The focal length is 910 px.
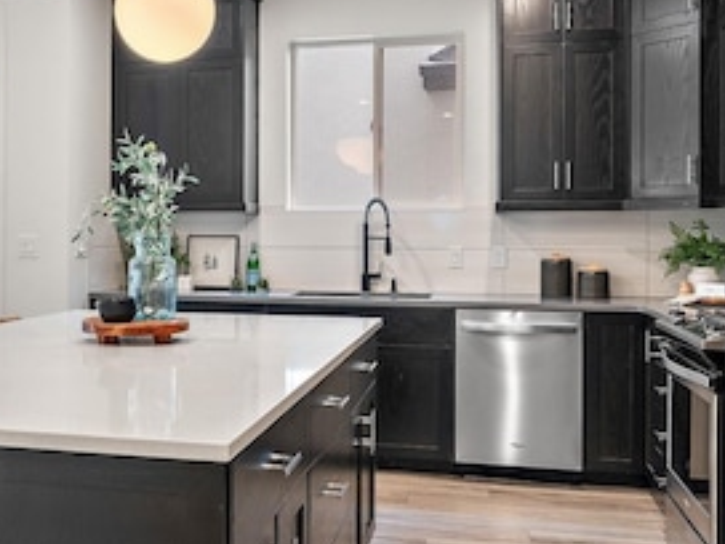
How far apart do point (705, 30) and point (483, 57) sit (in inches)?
47.0

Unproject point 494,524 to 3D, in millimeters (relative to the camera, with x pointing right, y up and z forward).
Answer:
(530, -1046, 3966)

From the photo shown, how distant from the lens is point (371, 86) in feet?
17.6

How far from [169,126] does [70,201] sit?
0.79 meters

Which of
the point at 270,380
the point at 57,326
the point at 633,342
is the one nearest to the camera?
the point at 270,380

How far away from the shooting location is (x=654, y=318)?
13.9 feet

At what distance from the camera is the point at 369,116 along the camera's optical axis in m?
5.36

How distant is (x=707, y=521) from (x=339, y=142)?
9.80ft

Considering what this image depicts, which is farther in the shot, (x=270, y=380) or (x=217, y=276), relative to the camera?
(x=217, y=276)

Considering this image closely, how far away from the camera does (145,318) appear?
270cm

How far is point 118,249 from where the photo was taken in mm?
5258

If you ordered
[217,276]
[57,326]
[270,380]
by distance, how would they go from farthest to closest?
[217,276] > [57,326] > [270,380]

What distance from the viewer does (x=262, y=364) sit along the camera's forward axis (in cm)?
218

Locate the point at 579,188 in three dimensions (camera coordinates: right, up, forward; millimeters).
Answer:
(1097, 440, 4896)

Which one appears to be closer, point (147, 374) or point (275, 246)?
point (147, 374)

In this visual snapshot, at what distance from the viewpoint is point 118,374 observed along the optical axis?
6.55ft

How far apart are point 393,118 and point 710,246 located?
6.04 ft

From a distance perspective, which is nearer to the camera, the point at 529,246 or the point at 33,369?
the point at 33,369

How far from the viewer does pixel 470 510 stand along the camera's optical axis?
4.15 m

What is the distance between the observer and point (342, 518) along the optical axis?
105 inches

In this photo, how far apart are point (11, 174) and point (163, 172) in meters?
0.85

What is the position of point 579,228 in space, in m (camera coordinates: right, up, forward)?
(1.15, 0.25, 5.17)

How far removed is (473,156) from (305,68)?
1.12 meters
